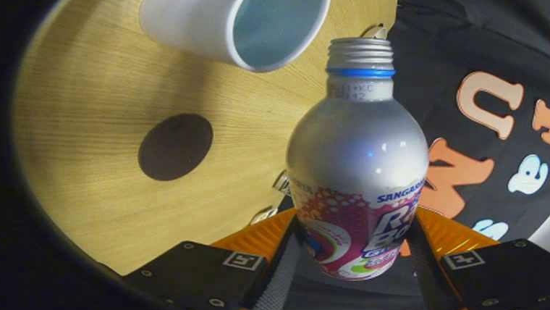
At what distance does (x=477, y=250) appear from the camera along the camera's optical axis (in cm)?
6.1

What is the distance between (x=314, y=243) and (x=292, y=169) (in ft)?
0.20

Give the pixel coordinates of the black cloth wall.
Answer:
(501,0)

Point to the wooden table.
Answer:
(89, 94)

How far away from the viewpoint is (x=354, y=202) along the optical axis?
0.09m

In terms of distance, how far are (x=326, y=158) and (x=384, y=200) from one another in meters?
0.03

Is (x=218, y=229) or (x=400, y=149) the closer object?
(x=400, y=149)

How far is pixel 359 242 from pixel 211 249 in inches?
2.80

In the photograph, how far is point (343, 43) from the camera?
0.08 m

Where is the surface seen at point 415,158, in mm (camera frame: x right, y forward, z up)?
(56, 82, -3)

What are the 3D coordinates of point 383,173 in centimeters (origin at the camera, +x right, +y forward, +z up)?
(4.0, 8.1, -0.9)

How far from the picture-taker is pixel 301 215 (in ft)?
0.39

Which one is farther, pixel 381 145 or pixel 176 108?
pixel 176 108

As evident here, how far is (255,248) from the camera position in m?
0.11

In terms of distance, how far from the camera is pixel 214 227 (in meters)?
0.42

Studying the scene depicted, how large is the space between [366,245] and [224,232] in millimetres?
412

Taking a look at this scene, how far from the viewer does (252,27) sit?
0.483 feet

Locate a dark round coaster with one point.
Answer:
(174,146)

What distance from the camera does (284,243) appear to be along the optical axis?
11.3cm

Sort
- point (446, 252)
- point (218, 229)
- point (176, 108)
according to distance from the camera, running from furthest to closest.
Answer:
point (218, 229) → point (176, 108) → point (446, 252)

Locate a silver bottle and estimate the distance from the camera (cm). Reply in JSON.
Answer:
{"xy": [357, 159], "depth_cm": 8.2}

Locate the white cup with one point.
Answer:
(234, 14)
